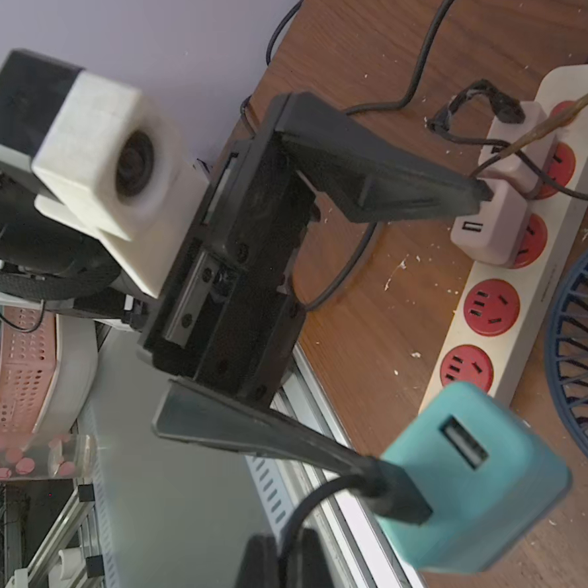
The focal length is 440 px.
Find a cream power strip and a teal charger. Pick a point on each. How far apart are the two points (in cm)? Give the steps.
Cream power strip: at (497, 320), depth ~ 28.6 cm
Teal charger: at (489, 477), depth ~ 9.6 cm
Difference across the image ~ 10.3 cm
Depth difference = 28.6 - 9.6 = 19.0 cm
Straight-line distance = sqrt(difference across the image**2 + depth difference**2) = sqrt(10.3**2 + 19.0**2) = 21.6 cm
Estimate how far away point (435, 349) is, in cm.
34.7
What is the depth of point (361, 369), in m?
0.40
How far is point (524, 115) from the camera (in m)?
0.25
